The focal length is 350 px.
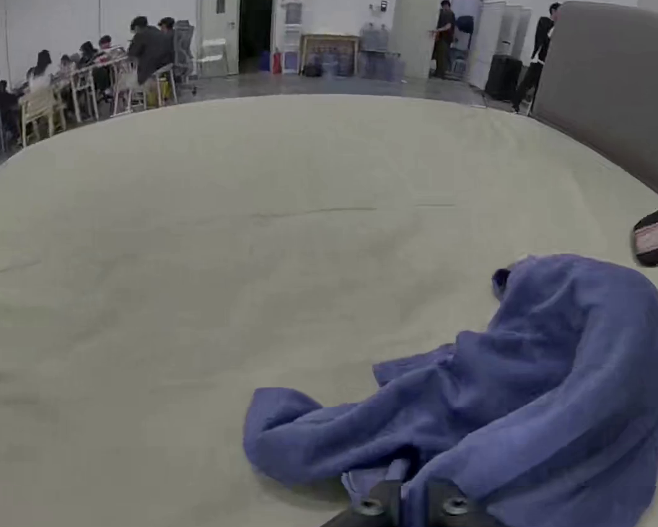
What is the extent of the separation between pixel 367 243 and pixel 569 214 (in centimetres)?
33.4

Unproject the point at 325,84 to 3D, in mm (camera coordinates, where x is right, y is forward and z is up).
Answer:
(-163, 5012, 2717)

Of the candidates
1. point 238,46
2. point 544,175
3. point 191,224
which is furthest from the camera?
point 238,46

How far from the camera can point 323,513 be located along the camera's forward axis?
15.2 centimetres

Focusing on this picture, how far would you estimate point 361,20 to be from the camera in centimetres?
563.3

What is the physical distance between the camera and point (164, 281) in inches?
12.39

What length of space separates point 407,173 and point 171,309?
1.270 ft

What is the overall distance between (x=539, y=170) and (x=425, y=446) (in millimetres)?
650

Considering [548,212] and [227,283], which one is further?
[548,212]

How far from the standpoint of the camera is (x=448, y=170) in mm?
542

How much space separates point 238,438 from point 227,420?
0.048 feet

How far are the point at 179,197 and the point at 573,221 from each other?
0.554 metres

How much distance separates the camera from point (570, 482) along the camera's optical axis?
96 millimetres

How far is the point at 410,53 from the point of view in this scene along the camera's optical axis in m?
6.078

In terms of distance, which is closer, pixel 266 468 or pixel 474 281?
pixel 266 468

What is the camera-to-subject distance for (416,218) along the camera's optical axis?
40.2cm

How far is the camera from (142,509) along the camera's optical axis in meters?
0.152

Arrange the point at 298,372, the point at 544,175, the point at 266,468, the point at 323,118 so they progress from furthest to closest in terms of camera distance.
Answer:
the point at 323,118 > the point at 544,175 > the point at 298,372 > the point at 266,468

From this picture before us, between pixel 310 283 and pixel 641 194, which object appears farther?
pixel 641 194

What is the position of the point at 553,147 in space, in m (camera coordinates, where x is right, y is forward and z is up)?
(0.575, 0.791, 0.341)

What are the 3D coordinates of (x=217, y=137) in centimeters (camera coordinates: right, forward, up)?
(-23.8, 70.2, 26.4)

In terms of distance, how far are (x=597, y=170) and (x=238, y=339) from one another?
870mm

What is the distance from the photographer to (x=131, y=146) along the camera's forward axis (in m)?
0.721
